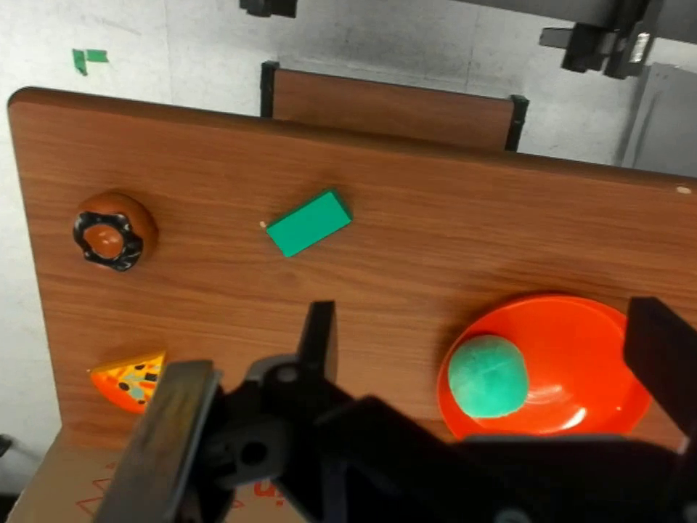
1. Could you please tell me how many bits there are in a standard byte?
Eight bits
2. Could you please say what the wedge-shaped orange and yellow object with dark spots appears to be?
It appears to be a toy slice of pizza.
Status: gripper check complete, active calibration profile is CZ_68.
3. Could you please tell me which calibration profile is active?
CZ_68
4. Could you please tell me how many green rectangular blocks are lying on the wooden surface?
One block
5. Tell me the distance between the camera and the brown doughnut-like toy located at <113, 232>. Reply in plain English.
41.4 cm, roughly.
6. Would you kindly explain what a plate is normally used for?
A plate is normally used for holding or serving food.
